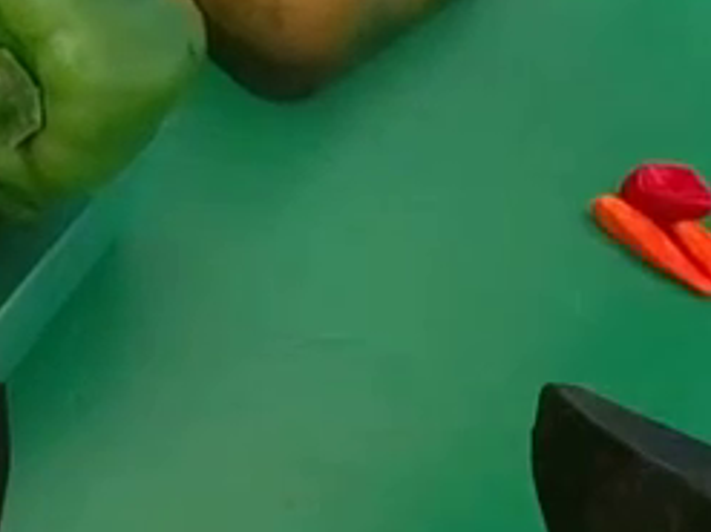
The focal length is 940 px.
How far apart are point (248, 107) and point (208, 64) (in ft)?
0.091

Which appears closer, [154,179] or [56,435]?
[56,435]

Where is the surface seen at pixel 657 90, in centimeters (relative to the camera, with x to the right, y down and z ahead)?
(14.1, -8.4, 47.8)

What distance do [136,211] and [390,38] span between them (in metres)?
0.152

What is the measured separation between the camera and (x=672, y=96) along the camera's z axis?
0.479m

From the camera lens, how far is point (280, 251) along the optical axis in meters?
0.357

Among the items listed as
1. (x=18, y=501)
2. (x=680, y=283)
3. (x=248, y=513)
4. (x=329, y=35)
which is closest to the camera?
(x=18, y=501)

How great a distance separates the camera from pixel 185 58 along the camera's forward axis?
0.241m

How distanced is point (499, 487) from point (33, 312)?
0.168 m

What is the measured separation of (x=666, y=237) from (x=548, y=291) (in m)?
0.059

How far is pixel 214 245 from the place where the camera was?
1.143ft

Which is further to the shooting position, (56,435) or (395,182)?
(395,182)

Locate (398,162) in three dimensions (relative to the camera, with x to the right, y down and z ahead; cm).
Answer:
(1.6, -4.3, 40.0)

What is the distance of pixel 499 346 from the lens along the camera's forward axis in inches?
14.35

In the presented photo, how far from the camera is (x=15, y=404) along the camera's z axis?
29.1 cm

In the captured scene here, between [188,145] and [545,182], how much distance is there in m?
0.155

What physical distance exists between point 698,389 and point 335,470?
15.3 centimetres

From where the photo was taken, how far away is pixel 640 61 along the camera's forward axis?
0.488 metres

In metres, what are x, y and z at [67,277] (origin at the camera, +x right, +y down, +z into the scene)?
(-0.096, 0.004, 0.301)

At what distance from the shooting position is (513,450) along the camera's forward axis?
0.342m

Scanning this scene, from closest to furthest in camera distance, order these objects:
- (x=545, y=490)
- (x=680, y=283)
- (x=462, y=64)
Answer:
(x=545, y=490) < (x=680, y=283) < (x=462, y=64)

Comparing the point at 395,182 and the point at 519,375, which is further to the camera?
the point at 395,182

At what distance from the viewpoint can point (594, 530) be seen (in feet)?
0.327
